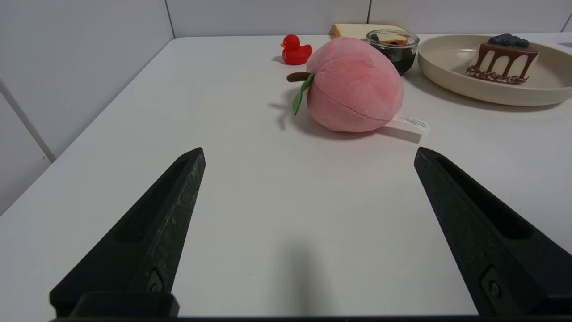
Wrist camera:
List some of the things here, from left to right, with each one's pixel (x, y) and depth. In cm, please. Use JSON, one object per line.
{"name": "red rubber duck", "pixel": [292, 53], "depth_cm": 46.5}
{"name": "pink plush peach", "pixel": [354, 87], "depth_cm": 27.9}
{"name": "bread slice", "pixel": [359, 31], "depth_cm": 55.6}
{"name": "glass jar", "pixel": [400, 47], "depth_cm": 41.1}
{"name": "beige plate", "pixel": [445, 60], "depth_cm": 46.9}
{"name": "chocolate cake slice", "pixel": [507, 58], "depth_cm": 38.4}

